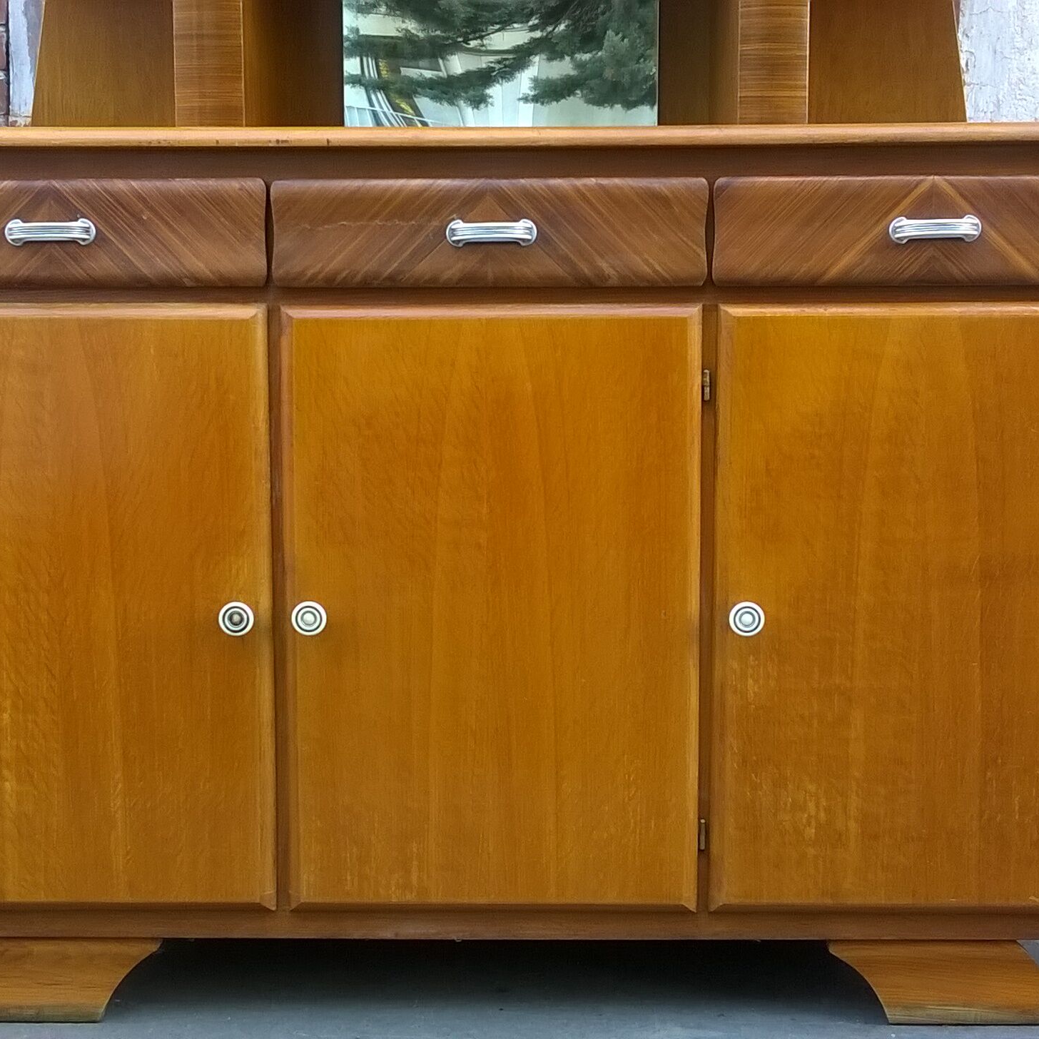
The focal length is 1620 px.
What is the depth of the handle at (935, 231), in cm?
175.2
